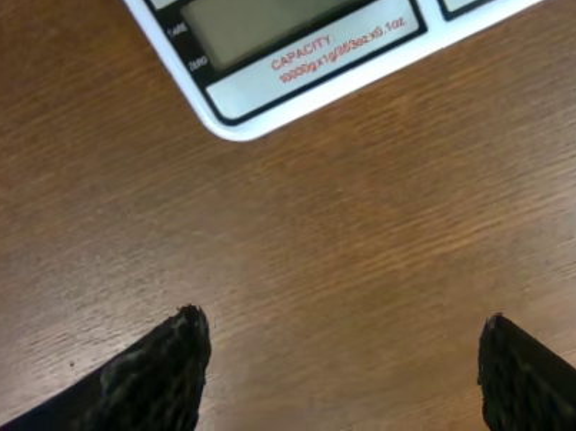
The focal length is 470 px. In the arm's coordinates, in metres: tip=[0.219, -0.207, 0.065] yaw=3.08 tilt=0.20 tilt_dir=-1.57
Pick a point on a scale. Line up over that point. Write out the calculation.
Scale: pixel (325, 3)
Going straight down, the gripper lands at: (352, 216)
Gap right in the image: about -0.007 m
Gap up in the image: about 0.071 m
Image right, in the arm's axes = (cos(yaw), sin(yaw)) = (cos(3.08), sin(3.08)) = (-0.998, 0.062)
Image up, in the arm's axes = (-sin(yaw), cos(yaw)) = (-0.062, -0.998)
Move = gap right * image right + gap up * image up = -0.007 * (-0.998, 0.062) + 0.071 * (-0.062, -0.998) = (0.003, -0.071) m
Goal = tip + move = (0.219, -0.207) + (0.003, -0.071) = (0.222, -0.278) m
Distance to move = sqrt(0.003^2 + (-0.071)^2) = 0.071 m
Lined up before moving (within 0.02 m)? 0.071 >= 0.02, so no
